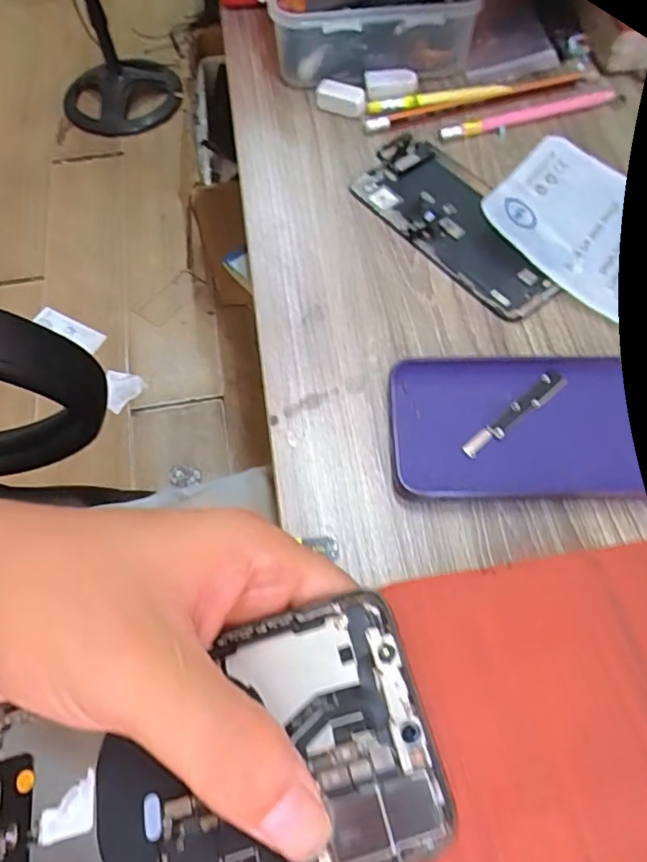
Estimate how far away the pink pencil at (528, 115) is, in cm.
36.7
